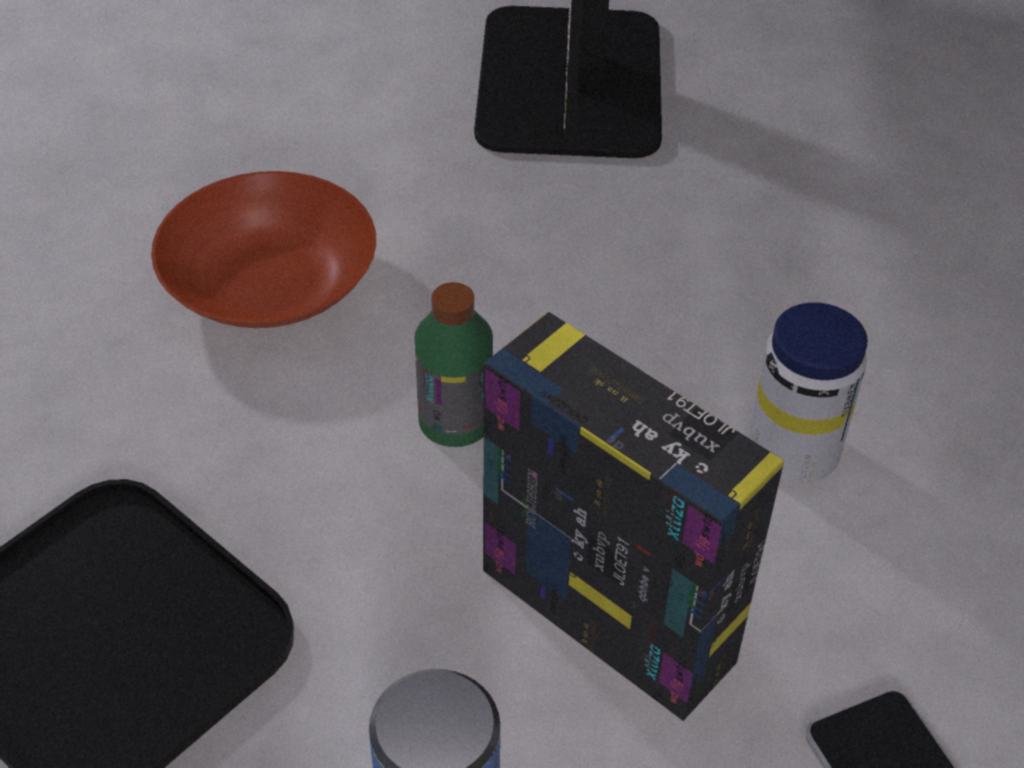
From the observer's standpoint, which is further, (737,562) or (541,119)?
(541,119)

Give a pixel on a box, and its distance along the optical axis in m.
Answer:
(622,510), 0.875 m

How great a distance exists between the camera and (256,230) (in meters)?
1.266

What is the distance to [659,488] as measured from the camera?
835 mm

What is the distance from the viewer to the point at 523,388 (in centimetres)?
87.5

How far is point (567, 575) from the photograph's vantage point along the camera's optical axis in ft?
3.167

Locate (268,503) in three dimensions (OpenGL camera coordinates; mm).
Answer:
(-175, -86, -1084)

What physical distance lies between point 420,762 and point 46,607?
33.1cm

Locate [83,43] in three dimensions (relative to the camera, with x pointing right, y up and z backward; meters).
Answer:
(-0.413, 0.328, -1.454)

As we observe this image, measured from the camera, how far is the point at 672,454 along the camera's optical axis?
0.843 metres

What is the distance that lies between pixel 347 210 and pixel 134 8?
16.17 inches

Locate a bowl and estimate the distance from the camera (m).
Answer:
[264,248], 1.258 m

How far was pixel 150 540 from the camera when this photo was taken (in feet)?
3.466

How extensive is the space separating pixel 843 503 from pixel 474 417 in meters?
0.275

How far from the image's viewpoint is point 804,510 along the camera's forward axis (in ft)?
3.564

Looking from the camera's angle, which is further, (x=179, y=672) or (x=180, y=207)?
(x=180, y=207)

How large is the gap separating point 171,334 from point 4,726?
35.4 centimetres

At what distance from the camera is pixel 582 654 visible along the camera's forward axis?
3.290ft

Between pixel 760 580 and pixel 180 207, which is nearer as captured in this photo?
pixel 760 580
